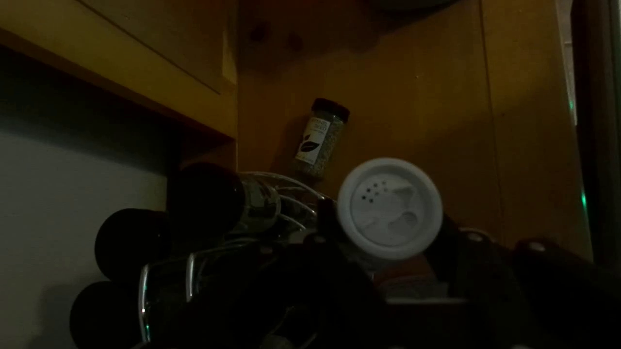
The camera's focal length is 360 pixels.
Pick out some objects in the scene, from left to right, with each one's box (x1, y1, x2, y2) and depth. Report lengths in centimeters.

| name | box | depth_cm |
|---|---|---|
| dark round object | [69, 282, 141, 349] | 20.9 |
| dark round object | [95, 208, 171, 286] | 20.8 |
| dark round object | [168, 163, 245, 252] | 19.7 |
| spice jar | [294, 98, 350, 179] | 39.8 |
| dark round object | [311, 98, 350, 123] | 40.2 |

